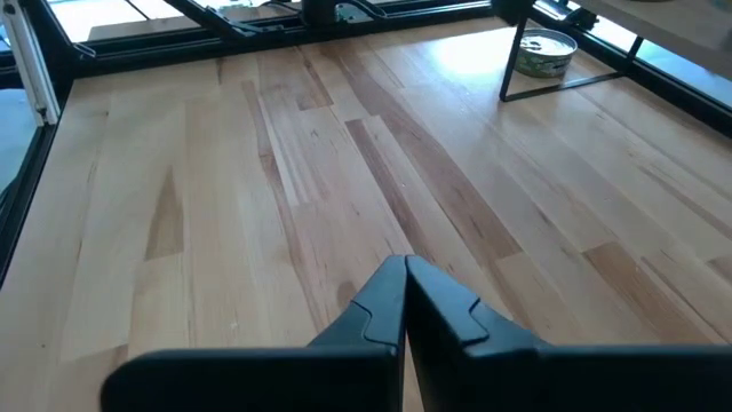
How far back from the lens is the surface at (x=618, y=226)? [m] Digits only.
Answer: 0.335
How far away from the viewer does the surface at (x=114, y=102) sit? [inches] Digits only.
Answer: 18.2
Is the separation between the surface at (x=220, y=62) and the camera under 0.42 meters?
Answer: no
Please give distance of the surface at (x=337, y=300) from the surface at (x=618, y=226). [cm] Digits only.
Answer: 26.0
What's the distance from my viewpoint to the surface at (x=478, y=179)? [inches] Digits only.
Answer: 14.7
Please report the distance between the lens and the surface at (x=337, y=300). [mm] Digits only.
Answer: 282
